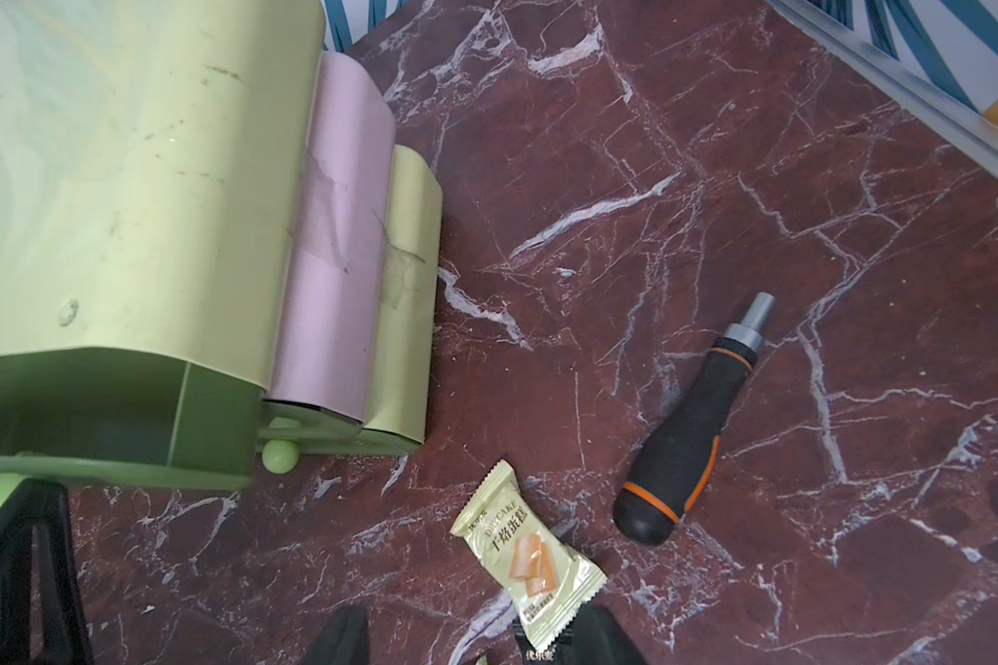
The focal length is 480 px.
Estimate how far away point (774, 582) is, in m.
0.26
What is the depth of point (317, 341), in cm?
23.2
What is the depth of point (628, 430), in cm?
30.4
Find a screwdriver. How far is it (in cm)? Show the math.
Pixel: (673, 465)
Edge pixels: (630, 537), (773, 304)
Size in the image = sqrt((773 - 630)^2 + (537 - 304)^2) = 273 px
Physical size ≈ 15.2 cm
Depth = focal length * physical size / size in the image = 480 * 15.2 / 273 = 26.7 cm
